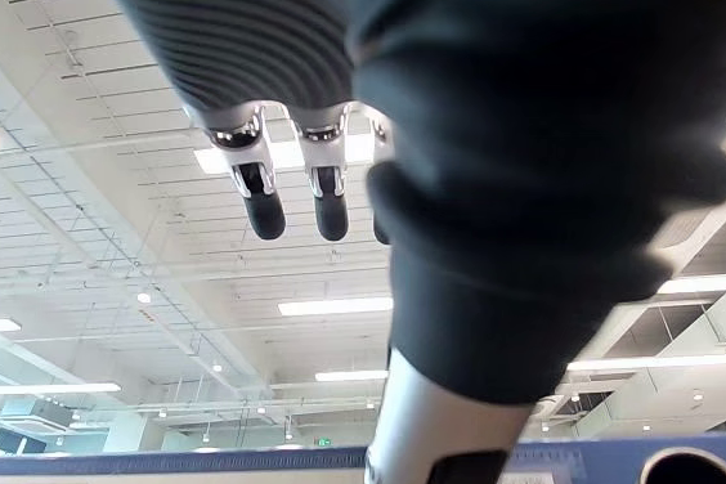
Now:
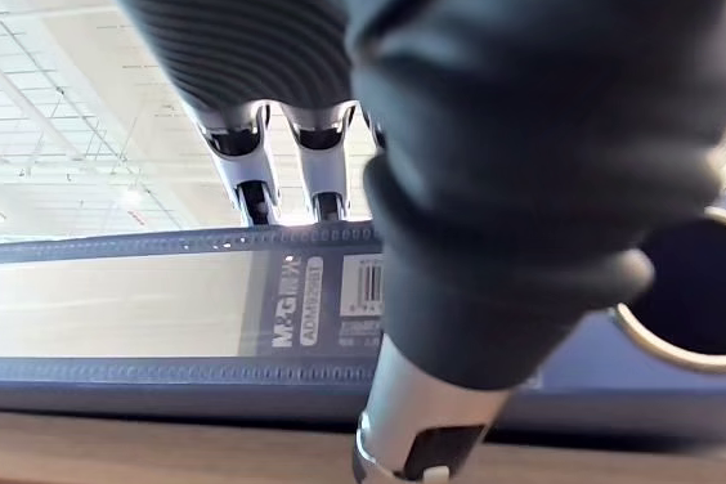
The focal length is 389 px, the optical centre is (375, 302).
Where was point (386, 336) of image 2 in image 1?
on the gripper
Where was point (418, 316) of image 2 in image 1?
on the gripper
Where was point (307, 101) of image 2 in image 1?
on the gripper
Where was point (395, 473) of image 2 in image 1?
on the gripper
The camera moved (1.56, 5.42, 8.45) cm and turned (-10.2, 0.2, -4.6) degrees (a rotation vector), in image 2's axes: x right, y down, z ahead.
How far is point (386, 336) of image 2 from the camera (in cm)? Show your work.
In image 1: it moves with the camera, so can't triangulate
Depth by eye ≈ 7.7 cm
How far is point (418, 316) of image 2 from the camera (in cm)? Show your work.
In image 1: it moves with the camera, so can't triangulate
Depth by eye ≈ 6.5 cm
